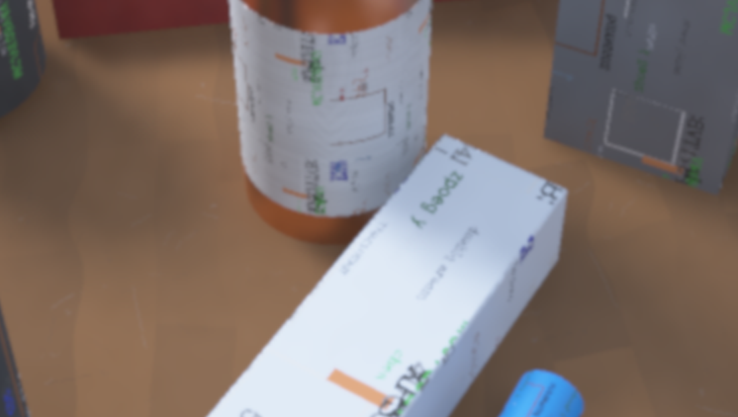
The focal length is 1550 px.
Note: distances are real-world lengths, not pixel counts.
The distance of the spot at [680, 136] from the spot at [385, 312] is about 13.3 cm.
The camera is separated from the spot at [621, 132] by 53.8 cm.
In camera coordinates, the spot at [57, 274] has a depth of 51.7 cm.
